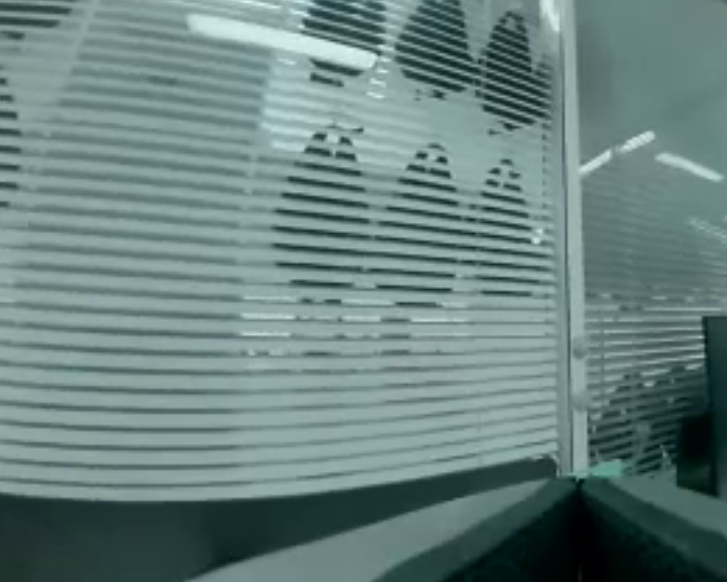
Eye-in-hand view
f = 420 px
From where the picture was taken, the point at (x=602, y=96) is about 77.8 cm away.
The camera is separated from the point at (x=362, y=337) by 65.5 cm.
The depth of the point at (x=208, y=435) is 59.7 cm.
As the crow flies, the point at (x=616, y=300) to the point at (x=602, y=96) is 47.2 cm.
Of the point at (x=292, y=415) and the point at (x=616, y=300), the lower depth value goes to the point at (x=292, y=415).
The point at (x=443, y=219) is at a depth of 69.9 cm.
